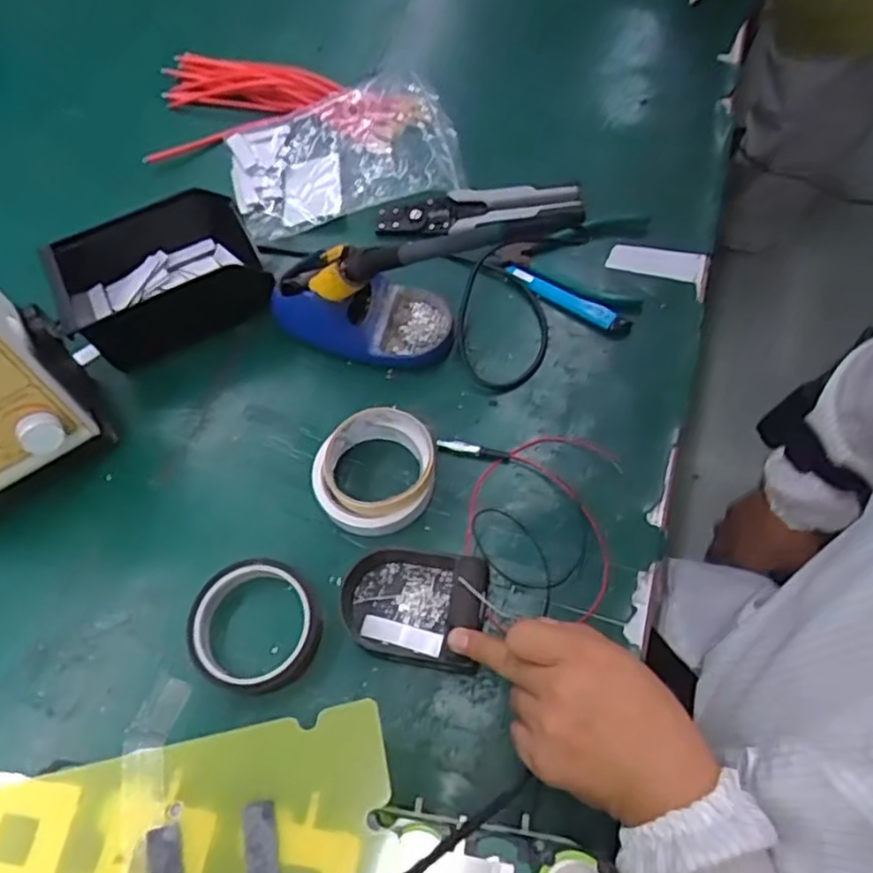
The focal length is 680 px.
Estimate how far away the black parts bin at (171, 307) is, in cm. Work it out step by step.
Edge pixels: (59, 318), (252, 244)
Actual span parallel to the image plane ≈ 18.5 cm
Apparent span = √((252 − 59)² + (318 − 244)²) = 207 px
Distance from the camera = focal length × actual span / apparent span = 680 × 18.5 / 207 = 60.8 cm
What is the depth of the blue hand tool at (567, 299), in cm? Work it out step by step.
Edge pixels: (505, 269), (629, 331)
Actual span parallel to the image plane ≈ 12.5 cm
Apparent span = √((629 − 505)² + (331 − 269)²) = 139 px
Distance from the camera = focal length × actual span / apparent span = 680 × 12.5 / 139 = 61.2 cm
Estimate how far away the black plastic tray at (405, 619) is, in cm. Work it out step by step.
Edge pixels: (341, 611), (484, 611)
Actual span parallel to the image plane ≈ 10.0 cm
Apparent span = 484 − 341 = 143 px
Distance from the camera = focal length × actual span / apparent span = 680 × 10.0 / 143 = 47.6 cm
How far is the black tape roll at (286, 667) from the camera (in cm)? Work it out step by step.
Edge pixels: (186, 626), (322, 626)
Actual span parallel to the image plane ≈ 9.8 cm
Apparent span = 322 − 186 = 136 px
Distance from the camera = focal length × actual span / apparent span = 680 × 9.8 / 136 = 49.0 cm
